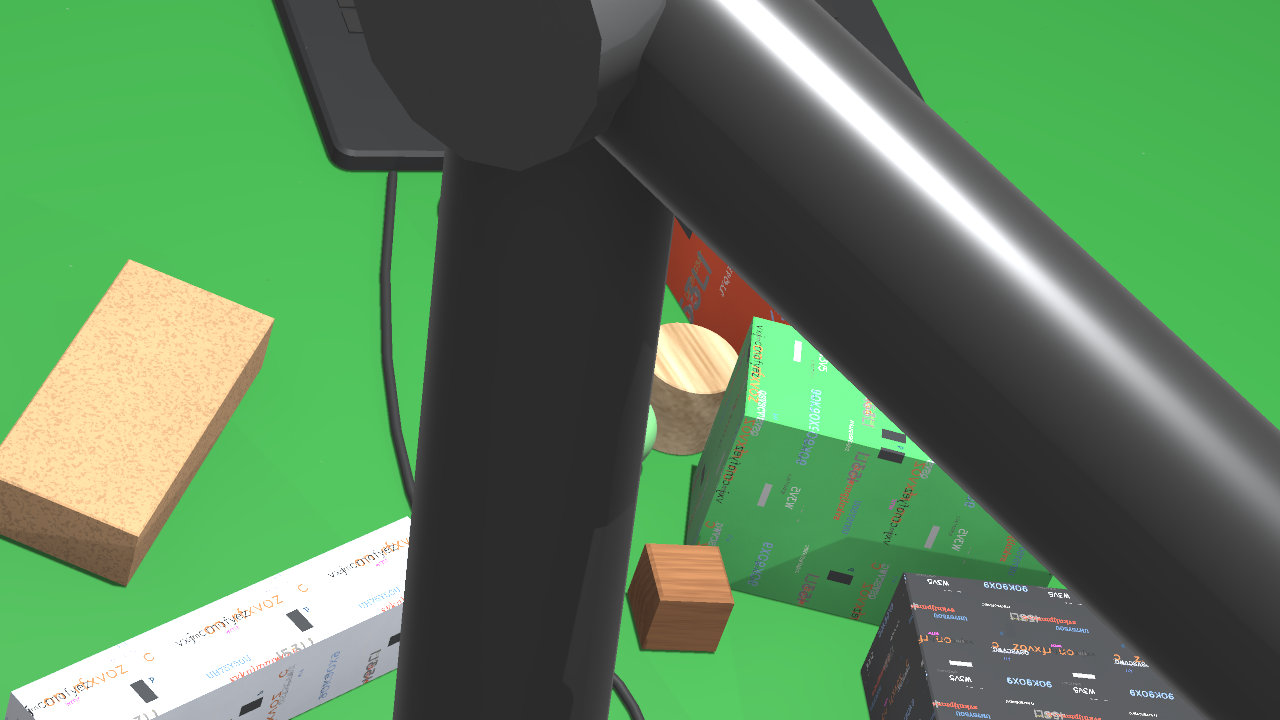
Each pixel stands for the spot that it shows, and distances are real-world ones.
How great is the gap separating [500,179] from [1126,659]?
632 millimetres

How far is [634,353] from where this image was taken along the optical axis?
102.2 centimetres

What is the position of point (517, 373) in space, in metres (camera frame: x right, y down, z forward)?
(-0.033, 0.004, 1.013)

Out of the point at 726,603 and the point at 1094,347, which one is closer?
the point at 1094,347

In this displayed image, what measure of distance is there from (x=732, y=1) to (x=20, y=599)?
64.3 centimetres

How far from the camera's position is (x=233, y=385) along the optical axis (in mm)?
1576

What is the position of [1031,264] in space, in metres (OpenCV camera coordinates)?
(0.095, -0.023, 0.920)

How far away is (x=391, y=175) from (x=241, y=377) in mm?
188

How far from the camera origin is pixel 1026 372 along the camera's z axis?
911 millimetres

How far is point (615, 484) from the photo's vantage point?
41.14 inches

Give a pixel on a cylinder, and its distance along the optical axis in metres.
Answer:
(688,385), 1.635 metres

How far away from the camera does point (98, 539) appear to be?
150.4 centimetres

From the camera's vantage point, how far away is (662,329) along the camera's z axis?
1658 millimetres

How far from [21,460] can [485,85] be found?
60.4 cm

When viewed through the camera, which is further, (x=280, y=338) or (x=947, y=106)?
(x=947, y=106)

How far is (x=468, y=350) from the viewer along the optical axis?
1.017 metres

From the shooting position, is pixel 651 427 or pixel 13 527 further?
pixel 651 427

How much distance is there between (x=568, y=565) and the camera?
1.052m
